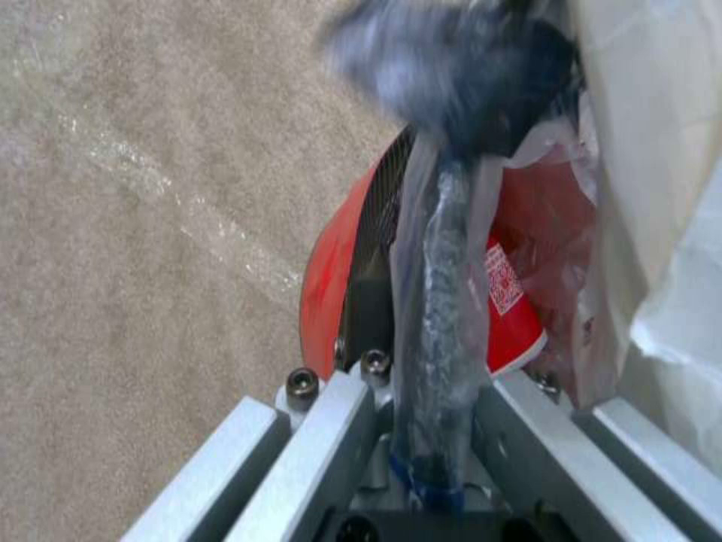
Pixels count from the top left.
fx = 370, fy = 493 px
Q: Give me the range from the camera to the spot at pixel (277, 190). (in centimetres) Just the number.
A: 48.0
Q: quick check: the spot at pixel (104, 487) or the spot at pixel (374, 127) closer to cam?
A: spot at pixel (104, 487)
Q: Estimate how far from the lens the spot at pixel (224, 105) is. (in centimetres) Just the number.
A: 48.8
